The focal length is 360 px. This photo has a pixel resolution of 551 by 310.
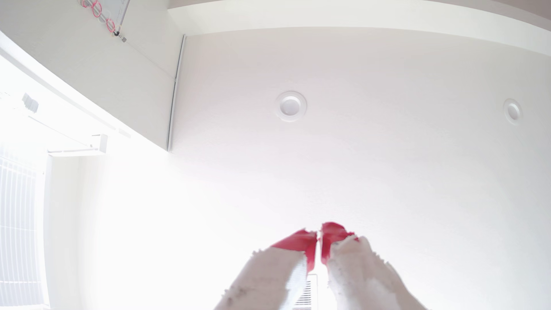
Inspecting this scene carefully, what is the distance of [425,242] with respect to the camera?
67.3cm

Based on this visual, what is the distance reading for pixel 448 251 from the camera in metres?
0.66

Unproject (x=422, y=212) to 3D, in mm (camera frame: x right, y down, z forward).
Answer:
(277, 107, 693)

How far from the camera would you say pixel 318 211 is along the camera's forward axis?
70.2 centimetres

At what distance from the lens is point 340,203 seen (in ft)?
2.32

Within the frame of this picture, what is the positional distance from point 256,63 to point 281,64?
6.2 cm

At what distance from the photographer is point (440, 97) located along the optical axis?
0.78 meters

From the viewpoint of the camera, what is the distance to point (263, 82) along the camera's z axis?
81.0 centimetres

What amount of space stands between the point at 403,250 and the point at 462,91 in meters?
0.43

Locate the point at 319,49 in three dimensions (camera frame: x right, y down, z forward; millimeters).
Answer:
(73, -279, 840)

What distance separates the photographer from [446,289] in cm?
63.7

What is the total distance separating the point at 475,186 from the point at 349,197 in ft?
1.00

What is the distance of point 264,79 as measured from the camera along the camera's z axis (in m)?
0.81

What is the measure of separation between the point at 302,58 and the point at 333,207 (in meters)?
0.37

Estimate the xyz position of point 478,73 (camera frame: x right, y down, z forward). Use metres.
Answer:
(0.512, -0.240, 0.806)

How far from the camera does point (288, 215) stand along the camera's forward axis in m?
0.70
